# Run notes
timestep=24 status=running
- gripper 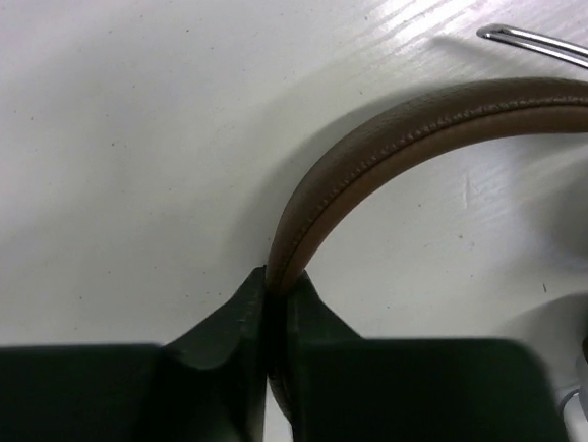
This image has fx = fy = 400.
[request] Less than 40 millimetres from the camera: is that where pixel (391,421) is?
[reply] yes
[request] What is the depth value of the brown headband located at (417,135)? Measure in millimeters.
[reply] 100 millimetres
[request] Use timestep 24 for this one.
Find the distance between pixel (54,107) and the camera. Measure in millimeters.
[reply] 127 millimetres
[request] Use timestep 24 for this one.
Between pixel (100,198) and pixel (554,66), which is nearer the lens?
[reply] pixel (554,66)
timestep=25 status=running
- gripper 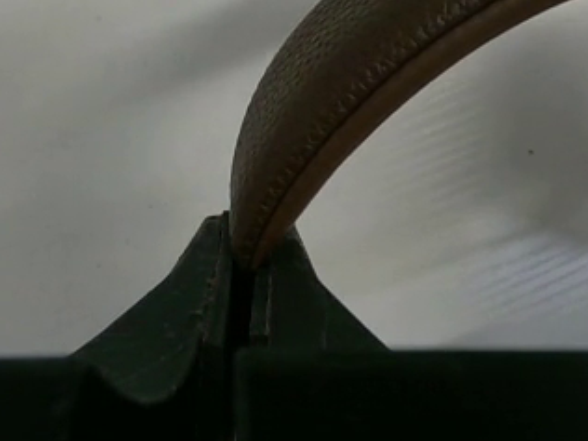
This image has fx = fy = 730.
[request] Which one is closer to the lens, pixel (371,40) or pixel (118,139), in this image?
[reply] pixel (371,40)
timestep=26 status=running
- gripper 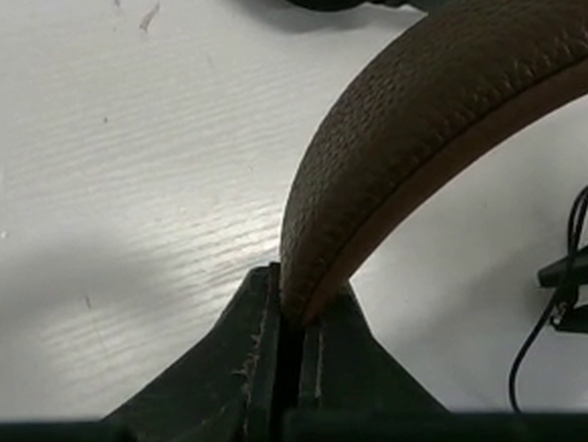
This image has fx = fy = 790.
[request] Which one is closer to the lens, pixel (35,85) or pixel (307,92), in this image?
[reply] pixel (35,85)
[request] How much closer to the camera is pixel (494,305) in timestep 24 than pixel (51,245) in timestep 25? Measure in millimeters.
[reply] 95 millimetres
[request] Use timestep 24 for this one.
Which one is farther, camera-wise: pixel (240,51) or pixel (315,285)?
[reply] pixel (315,285)
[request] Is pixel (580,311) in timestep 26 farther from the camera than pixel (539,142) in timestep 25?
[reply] yes
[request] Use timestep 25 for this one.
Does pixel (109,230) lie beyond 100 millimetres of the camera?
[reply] yes
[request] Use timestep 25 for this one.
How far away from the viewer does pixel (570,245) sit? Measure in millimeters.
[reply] 260 millimetres
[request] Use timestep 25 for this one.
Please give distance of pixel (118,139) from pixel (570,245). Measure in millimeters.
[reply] 161 millimetres
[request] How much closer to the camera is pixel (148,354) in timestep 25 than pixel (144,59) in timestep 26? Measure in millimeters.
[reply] 236 millimetres
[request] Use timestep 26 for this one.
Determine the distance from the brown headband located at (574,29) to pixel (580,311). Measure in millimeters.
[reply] 290 millimetres
